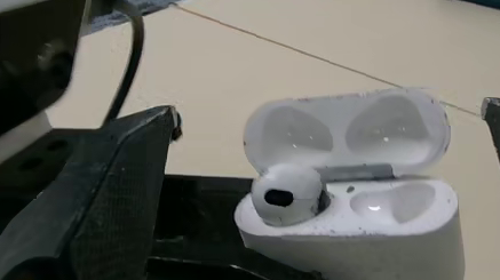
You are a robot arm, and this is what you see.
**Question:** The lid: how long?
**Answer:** about 5.4 centimetres

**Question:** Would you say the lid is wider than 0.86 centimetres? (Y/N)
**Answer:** Y

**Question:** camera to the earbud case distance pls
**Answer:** about 9.4 centimetres

